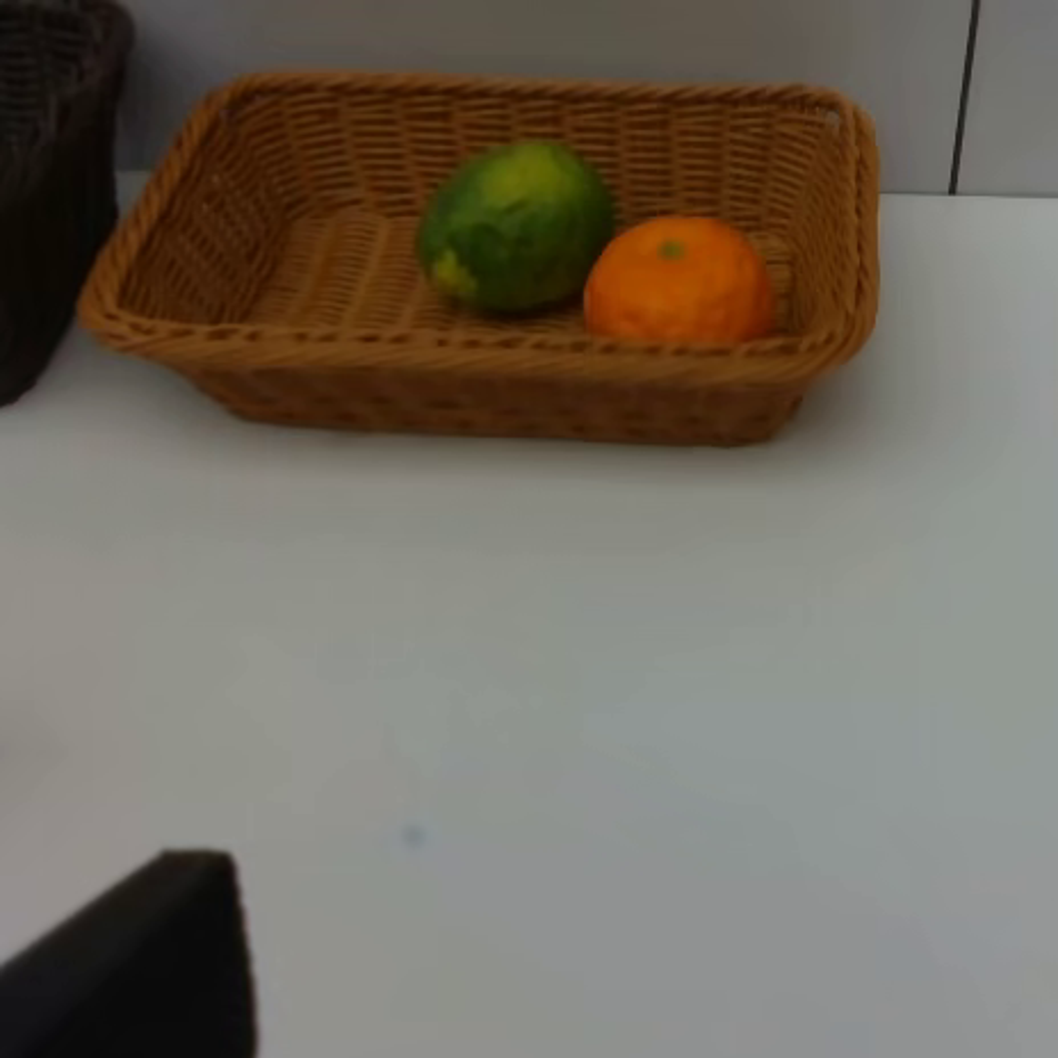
In the real world, the longest dimension of the tan basket is about 29.9 cm.
Measured from the camera, the tan basket is 52.3 cm away.
